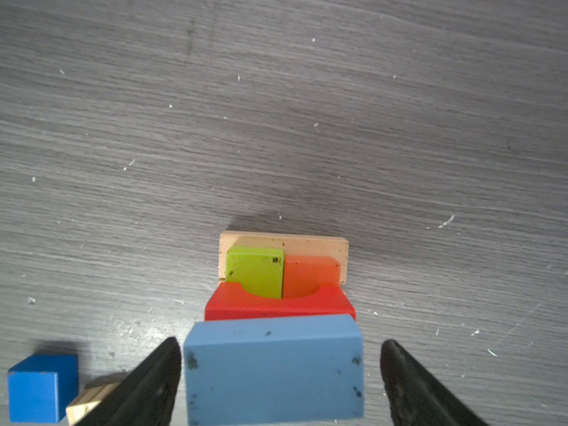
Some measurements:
From the camera's point of view, is the lime green block at (255,271) more than 11 inches away? (Y/N)
N
Please report the distance between the lens and the orange block at (309,275).
roughly 5 inches
Find the distance between the light blue block at (274,369) and the camera.
roughly 3 inches
how far away is the spot at pixel (440,94) from the camera in this shot
roughly 6 inches
Would you say the red arch block at (279,305) or the spot at pixel (158,132) is farther from the camera?
the spot at pixel (158,132)
The light blue block at (274,369) to the red arch block at (279,305), how far?
roughly 1 inch
What's the depth of the spot at pixel (224,222) in this frame?
roughly 6 inches
How far away from the viewer does the spot at pixel (351,149) sit?
roughly 6 inches
